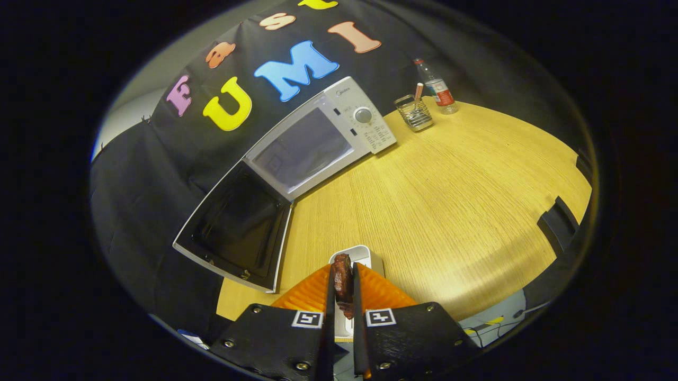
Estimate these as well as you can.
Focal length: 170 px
The white microwave at 339,127 and the spot at pixel 341,172: which one is nearer to the camera? Use a full sentence. Of the two, the white microwave at 339,127 and the spot at pixel 341,172, the one nearest the camera is the white microwave at 339,127.
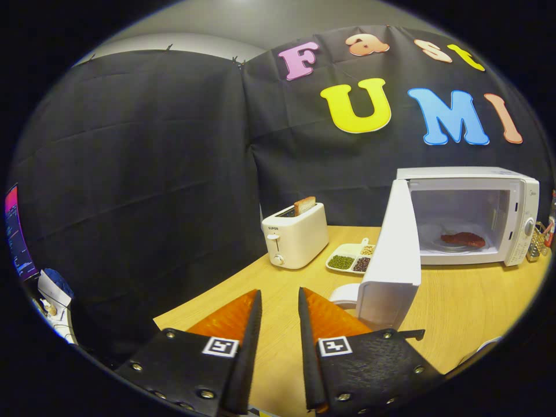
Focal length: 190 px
The white toaster at 294,236 and the spot at pixel 312,191: which one is nearer to the camera? Use a full sentence. Of the two, the white toaster at 294,236 and the spot at pixel 312,191, the one nearest the camera is the white toaster at 294,236.
